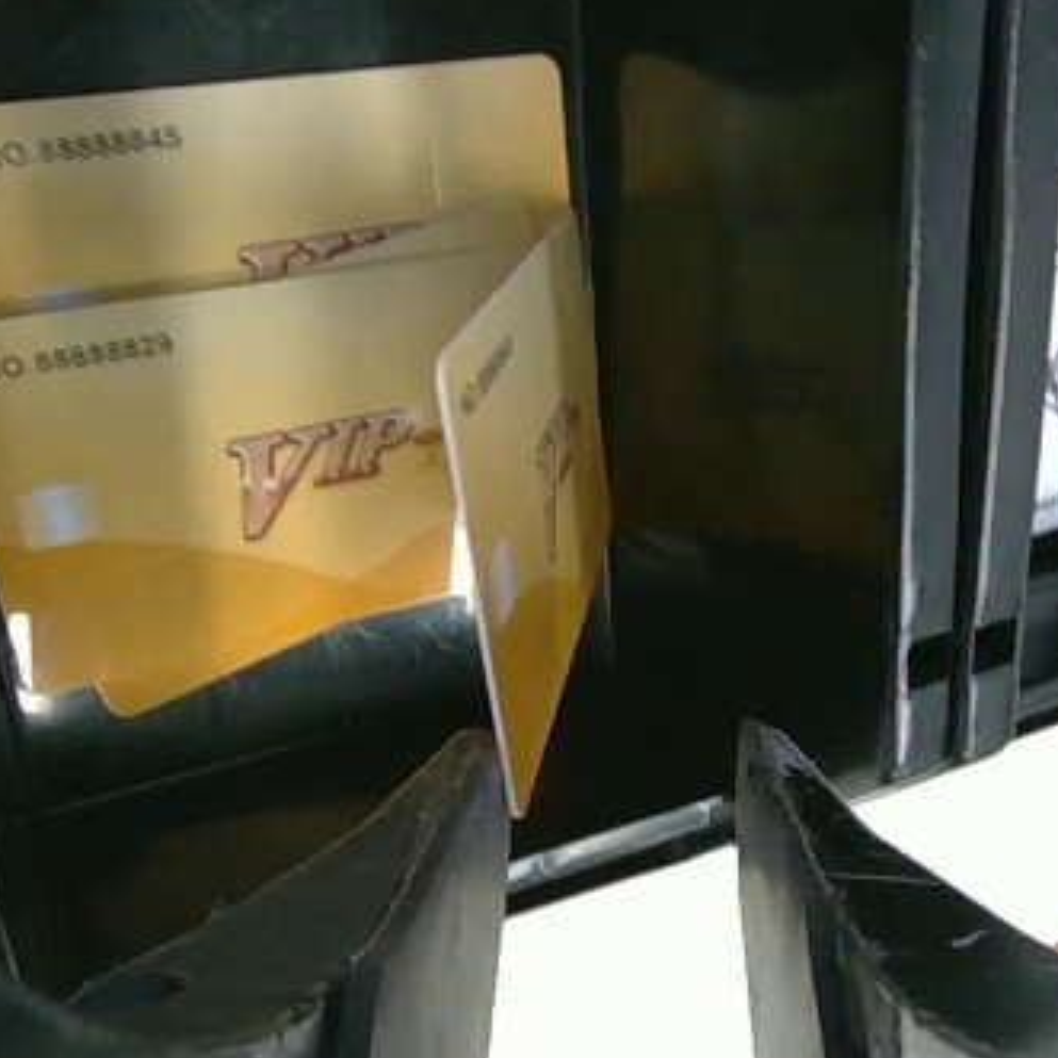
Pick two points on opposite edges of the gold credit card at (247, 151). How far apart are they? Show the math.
Real size ≈ 2.5 cm
Opposite edges: (241, 84), (259, 275)
Size in the image = sqrt((259 - 241)^2 + (275 - 84)^2) = 192 px
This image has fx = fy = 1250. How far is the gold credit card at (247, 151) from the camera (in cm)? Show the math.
Depth = focal length * real size / size in the image = 1250 * 2.5 / 192 = 16.3 cm
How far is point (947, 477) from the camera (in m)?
0.145
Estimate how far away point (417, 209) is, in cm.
18.0
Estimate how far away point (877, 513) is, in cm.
14.8
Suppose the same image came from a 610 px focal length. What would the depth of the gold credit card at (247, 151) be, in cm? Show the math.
Depth = focal length * real size / size in the image = 610 * 2.5 / 192 = 7.9 cm
